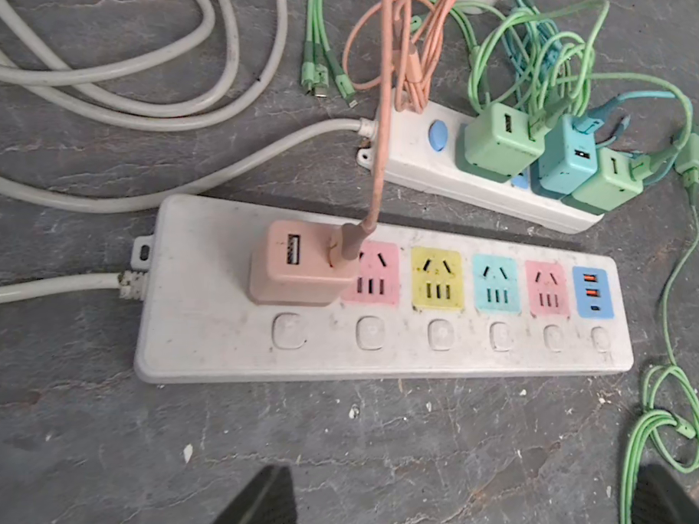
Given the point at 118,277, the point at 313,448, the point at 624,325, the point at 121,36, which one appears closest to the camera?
the point at 118,277

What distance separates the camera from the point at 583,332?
1.058 feet

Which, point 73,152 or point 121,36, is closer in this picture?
point 73,152

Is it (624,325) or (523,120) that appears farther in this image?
(624,325)

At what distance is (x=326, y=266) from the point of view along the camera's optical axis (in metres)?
0.225

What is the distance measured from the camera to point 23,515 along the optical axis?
239 mm

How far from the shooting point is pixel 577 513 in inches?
12.60

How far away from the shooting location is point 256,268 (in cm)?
23.8

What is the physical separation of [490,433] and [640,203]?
0.255 meters

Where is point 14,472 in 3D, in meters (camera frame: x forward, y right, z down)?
(0.242, -0.125, 0.074)

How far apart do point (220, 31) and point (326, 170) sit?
10.2 cm

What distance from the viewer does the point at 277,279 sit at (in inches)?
8.67

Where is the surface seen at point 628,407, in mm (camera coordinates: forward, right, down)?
(357, 206, 100)

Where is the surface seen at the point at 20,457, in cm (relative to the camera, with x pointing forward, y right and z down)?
(24.4, -12.5, 7.0)

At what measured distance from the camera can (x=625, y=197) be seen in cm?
32.7

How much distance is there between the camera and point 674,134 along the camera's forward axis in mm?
472

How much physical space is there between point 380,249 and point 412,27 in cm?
18.0

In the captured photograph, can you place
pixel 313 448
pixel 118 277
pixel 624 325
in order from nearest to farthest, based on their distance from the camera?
pixel 118 277
pixel 313 448
pixel 624 325

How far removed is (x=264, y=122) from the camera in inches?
12.55

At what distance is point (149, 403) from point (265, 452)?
0.057 m

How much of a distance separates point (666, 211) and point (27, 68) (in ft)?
1.578

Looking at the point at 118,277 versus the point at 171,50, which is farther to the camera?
the point at 171,50

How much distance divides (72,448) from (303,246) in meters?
0.123
